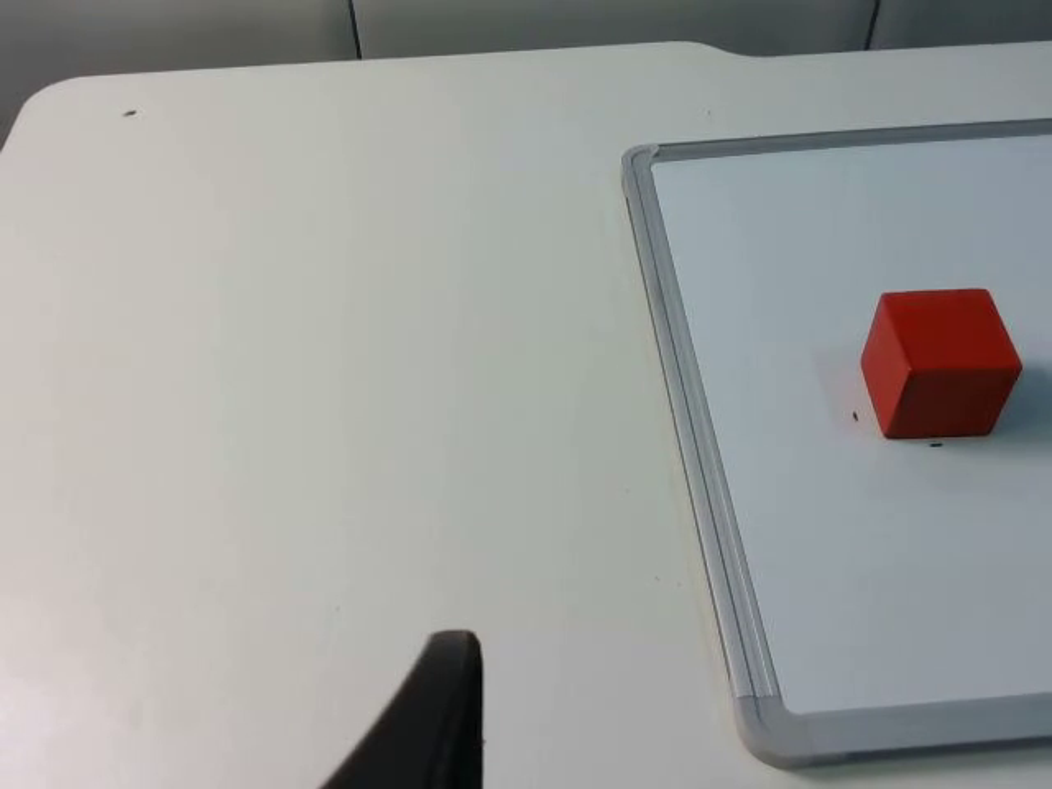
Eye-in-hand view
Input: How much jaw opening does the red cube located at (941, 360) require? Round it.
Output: Approximately 7 cm
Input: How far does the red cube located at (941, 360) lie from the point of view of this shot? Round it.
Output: Approximately 44 cm
